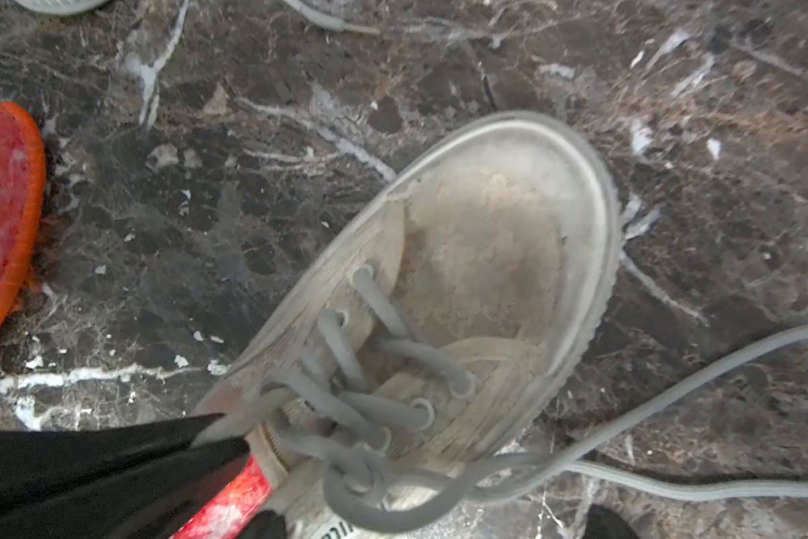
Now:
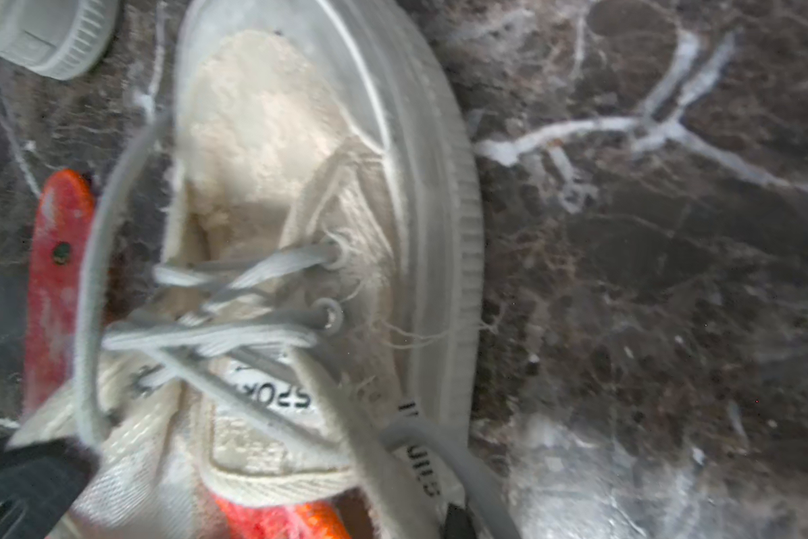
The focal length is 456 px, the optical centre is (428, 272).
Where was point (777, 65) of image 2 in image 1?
[680, 232]
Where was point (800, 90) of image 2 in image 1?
[689, 251]
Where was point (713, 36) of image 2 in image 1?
[649, 203]
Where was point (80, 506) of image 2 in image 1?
hidden
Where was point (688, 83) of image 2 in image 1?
[630, 226]
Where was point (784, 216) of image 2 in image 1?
[671, 324]
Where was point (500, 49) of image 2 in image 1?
hidden
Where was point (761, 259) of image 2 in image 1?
[656, 347]
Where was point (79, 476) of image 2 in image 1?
moved
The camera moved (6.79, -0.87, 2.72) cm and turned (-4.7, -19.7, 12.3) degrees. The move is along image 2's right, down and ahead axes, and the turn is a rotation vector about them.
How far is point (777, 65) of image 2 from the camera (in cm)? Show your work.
Same point in image 1: (680, 232)
Lens distortion: small, but non-square pixels can throw off triangulation
Depth by eye ≈ 11.6 cm
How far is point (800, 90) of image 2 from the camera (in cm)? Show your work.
Same point in image 1: (689, 251)
Lens distortion: small, but non-square pixels can throw off triangulation
Depth by eye ≈ 11.4 cm
